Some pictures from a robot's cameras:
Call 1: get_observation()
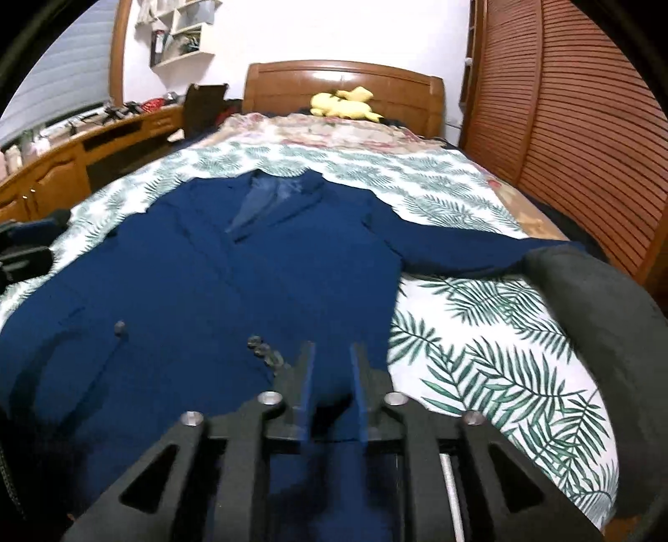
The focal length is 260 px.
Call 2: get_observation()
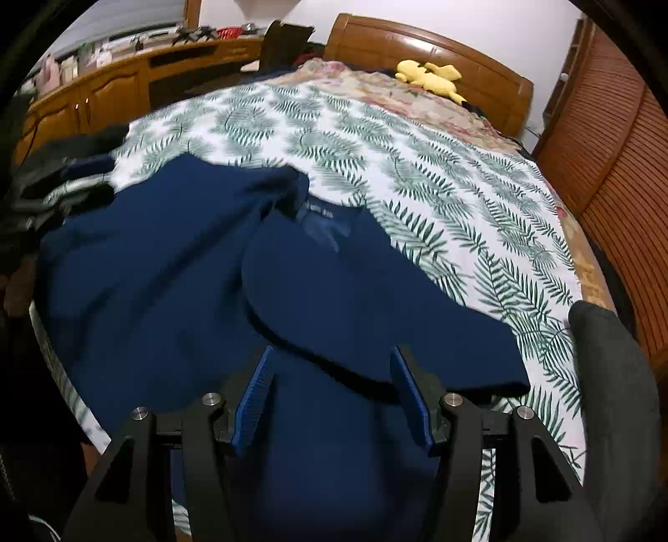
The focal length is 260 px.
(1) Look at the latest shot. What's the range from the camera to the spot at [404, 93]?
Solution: 4 feet
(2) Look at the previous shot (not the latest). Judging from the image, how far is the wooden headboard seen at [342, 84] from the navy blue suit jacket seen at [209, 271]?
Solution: 6 feet
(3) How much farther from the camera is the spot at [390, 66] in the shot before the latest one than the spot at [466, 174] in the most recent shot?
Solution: 3 feet
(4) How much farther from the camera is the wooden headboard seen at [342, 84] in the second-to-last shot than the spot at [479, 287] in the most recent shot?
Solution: 4 feet
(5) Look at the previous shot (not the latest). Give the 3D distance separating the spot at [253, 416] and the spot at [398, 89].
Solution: 7 feet
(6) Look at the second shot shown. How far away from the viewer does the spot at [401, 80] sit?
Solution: 4 feet
